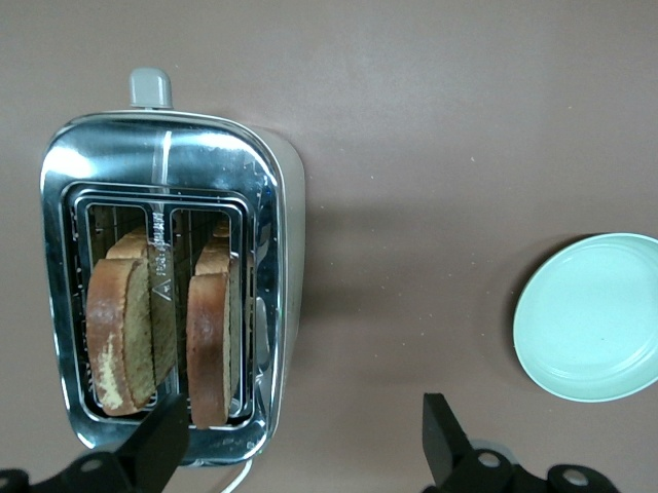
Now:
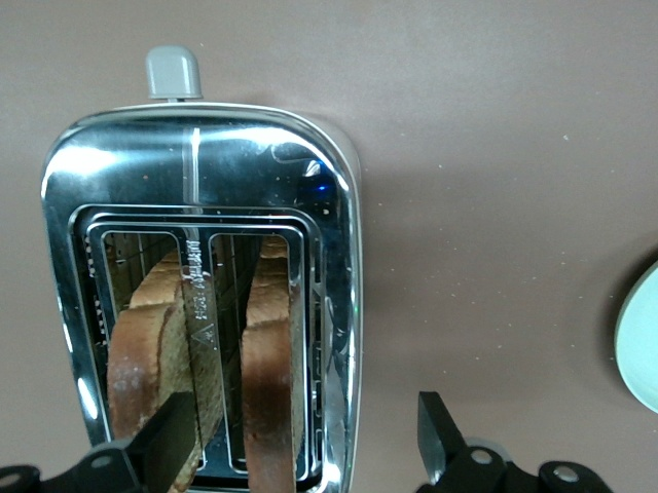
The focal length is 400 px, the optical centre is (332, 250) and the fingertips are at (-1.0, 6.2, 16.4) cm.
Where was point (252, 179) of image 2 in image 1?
[205, 168]
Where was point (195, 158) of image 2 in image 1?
[165, 151]
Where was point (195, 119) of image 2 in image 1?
[165, 123]
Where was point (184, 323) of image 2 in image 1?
[147, 277]
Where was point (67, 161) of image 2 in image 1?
[63, 148]
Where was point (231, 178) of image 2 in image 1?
[190, 166]
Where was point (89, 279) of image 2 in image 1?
[73, 242]
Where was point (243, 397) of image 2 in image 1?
[187, 328]
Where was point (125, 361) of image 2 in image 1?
[101, 292]
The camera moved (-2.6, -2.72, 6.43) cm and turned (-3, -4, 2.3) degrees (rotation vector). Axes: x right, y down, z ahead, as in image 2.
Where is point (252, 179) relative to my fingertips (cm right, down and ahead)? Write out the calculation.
Match in image 1: (205, 168)
Lens distortion: small
With the camera's turn undone = (205, 168) rotated by (3, 4, -2.3) degrees = (230, 152)
Disparity in y = 152 − 179 = -27 px
Pixels from centre = 152 − 250 = -98 px
Depth = (focal length × move down − pixels from centre × move ahead) ÷ disparity = (400 × (-2.72) − (-98) × 6.43) ÷ (-27) = (-1088 − (-630.14)) ÷ (-27) = -457.86 ÷ (-27) = 17.0 cm
Right of the camera = (x − centre x) × depth ÷ focal length = (252 − 332) × 17.0 ÷ 400 = -3.4 cm
Down from the camera = (y − centre y) × depth ÷ focal length = (179 − 250) × 17.0 ÷ 400 = -3.0 cm
Offset = (right, down, depth) − fingertips = (-3.4, -3.0, 17.0) − (-1.0, 6.2, 16.4) = (-2.4, -9.2, 0.6) cm
Between the fingers? no
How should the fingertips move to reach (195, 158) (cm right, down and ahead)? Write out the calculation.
Match in image 1: (165, 151)
Lens distortion: small, but the point shifts too little to triangulate reliably
Estimated depth ≈ 17.1 cm
Right of the camera = (x − centre x) × depth ÷ focal length = (195 − 332) × 17.1 ÷ 400 = -5.9 cm
Down from the camera = (y − centre y) × depth ÷ focal length = (158 − 250) × 17.1 ÷ 400 = -3.9 cm
Offset = (right, down, depth) − fingertips = (-5.9, -3.9, 17.1) − (-1.0, 6.2, 16.4) = (-4.9, -10.1, 0.7) cm
Between the fingers? no
